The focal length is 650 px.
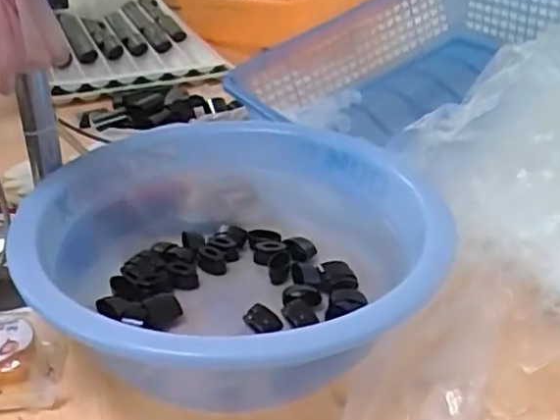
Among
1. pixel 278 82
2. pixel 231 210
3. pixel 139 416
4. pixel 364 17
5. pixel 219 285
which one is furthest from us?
pixel 364 17

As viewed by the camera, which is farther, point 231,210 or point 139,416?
point 231,210

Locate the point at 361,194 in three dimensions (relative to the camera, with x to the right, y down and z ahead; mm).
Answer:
(81, -15, 658)

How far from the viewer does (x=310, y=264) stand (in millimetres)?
649

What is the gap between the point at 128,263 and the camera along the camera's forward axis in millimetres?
625

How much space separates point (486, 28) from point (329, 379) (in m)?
0.78

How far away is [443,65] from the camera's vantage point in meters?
1.08

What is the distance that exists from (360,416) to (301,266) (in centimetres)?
22.0

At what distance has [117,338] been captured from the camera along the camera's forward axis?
1.273 feet

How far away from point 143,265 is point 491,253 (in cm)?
31.4

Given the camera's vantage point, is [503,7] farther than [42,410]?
Yes

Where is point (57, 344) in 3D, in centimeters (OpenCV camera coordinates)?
(-18.8, 11.4, 53.5)

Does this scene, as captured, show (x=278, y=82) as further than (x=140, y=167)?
Yes

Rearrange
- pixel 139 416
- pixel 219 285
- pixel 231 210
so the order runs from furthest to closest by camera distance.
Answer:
pixel 231 210
pixel 219 285
pixel 139 416

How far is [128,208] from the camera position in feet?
2.18

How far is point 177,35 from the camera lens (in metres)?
1.47

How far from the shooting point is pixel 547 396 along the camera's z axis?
485 mm

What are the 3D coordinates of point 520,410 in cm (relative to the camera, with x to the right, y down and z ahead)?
(17.5, 14.7, 48.9)

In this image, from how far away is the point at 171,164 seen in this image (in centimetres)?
69.7

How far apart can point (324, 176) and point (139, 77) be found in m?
0.55

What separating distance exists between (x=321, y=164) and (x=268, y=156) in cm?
5.7

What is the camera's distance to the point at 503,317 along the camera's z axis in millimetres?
546

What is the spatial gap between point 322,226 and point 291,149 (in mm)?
88
